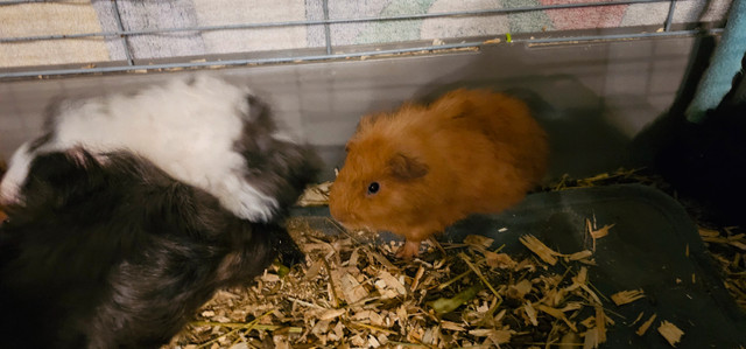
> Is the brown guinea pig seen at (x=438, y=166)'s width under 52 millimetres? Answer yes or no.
no
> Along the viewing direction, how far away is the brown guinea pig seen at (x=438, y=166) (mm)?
approximately 512 millimetres
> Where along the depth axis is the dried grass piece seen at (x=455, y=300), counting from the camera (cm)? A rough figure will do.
approximately 54 centimetres
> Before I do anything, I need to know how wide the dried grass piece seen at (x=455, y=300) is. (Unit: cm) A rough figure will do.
approximately 1 centimetre
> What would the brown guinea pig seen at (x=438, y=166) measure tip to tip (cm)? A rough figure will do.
approximately 21 centimetres
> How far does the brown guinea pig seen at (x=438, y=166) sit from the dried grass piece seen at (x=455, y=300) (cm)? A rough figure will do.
approximately 13 centimetres
